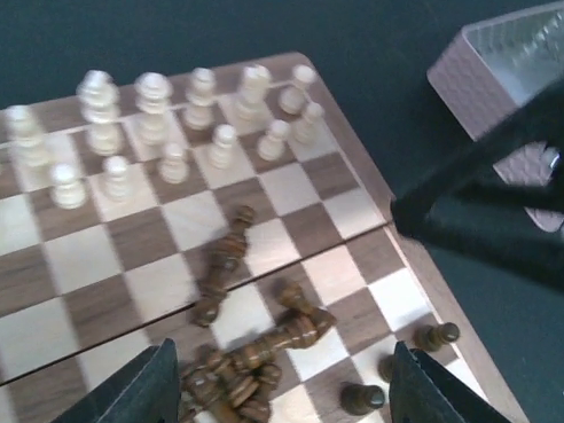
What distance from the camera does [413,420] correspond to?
81 millimetres

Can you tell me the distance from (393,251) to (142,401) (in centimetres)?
22.2

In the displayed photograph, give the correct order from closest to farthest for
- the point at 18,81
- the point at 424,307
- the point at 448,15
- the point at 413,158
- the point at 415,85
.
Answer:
the point at 424,307 < the point at 18,81 < the point at 413,158 < the point at 415,85 < the point at 448,15

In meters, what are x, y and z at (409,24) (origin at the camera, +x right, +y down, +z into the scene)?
(0.121, -0.177, 0.424)

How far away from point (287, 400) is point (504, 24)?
367 millimetres

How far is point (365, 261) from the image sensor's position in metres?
0.268

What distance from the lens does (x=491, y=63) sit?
0.432 metres

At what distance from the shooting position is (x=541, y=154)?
13.01 inches

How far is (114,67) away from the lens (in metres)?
0.310

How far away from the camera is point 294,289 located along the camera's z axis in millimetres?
234

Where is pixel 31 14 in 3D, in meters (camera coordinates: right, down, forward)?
(-0.174, -0.137, 0.311)

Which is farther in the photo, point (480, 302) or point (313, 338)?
point (480, 302)

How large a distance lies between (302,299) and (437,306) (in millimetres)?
90

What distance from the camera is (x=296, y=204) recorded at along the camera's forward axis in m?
0.272

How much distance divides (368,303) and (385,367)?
3.7cm

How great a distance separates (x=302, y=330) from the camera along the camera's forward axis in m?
0.223

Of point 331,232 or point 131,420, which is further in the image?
point 331,232

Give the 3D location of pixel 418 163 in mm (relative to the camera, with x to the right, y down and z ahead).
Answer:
(106, -37, 348)

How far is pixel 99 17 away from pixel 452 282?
31.5cm

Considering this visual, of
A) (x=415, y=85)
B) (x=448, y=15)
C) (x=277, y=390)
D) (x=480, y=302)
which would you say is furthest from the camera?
(x=448, y=15)

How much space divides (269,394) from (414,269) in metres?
0.117

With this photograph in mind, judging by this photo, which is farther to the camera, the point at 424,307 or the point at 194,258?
the point at 424,307

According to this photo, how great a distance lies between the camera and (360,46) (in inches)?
15.36
